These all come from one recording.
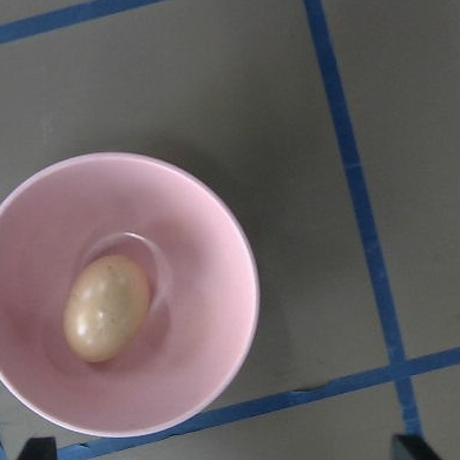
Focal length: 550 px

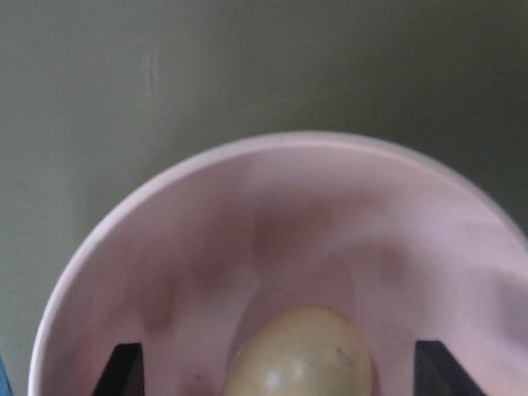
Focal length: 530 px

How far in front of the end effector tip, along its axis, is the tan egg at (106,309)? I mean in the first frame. 4.7 in
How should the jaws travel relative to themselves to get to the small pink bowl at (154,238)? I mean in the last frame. 1.4 in to the left, then 1.6 in up, then 0.4 in back
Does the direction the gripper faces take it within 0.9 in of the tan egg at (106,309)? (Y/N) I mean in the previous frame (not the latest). N
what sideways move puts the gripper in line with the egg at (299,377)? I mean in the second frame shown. 0.2 in to the right
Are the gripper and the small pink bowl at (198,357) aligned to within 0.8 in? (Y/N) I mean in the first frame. Y
